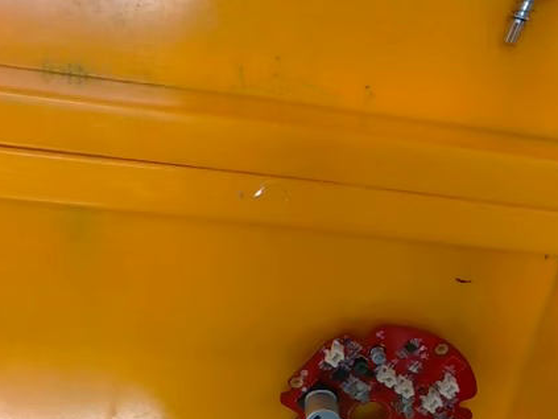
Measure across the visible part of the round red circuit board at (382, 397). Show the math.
Physical size ≈ 8.6 cm
Edges: (288, 390), (460, 403)
Apparent size = √((460 − 288)² + (403 − 390)²) = 172 px
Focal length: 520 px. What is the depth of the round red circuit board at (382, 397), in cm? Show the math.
Distance = focal length × physical size / apparent size = 520 × 8.6 / 172 = 26.0 cm
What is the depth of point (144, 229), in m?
0.223
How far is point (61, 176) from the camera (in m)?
0.151
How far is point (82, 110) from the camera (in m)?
0.145
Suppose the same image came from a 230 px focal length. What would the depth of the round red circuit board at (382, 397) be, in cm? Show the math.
Distance = focal length × physical size / apparent size = 230 × 8.6 / 172 = 11.5 cm
